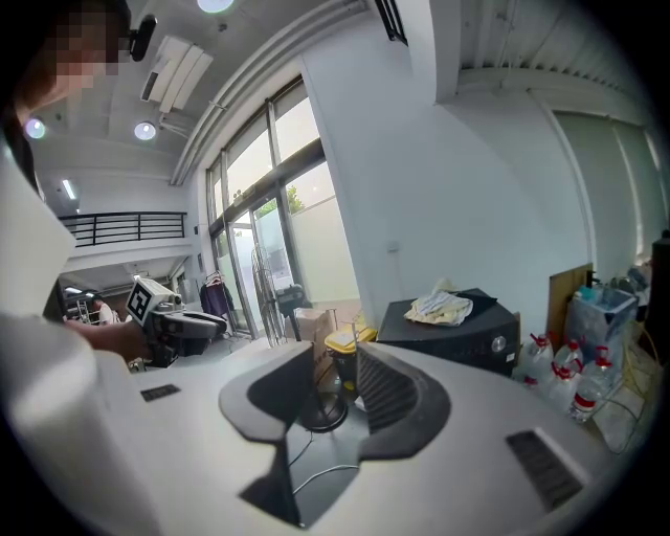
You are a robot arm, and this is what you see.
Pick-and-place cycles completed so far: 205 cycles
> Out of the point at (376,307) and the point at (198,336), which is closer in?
point at (198,336)
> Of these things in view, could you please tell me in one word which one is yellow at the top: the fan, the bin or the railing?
Bin
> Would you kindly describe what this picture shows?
A wide-angle view from a gripper shows a bright room with white walls, tall windows, a dark box with a cloth on top, some clear plastic bottles on the right, and a person with a blurred face on the left.
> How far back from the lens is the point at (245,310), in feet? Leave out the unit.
10
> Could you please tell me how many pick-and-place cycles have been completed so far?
So far, 205 cycles have been completed.
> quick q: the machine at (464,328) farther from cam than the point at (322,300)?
no
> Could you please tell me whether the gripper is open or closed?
It is open.
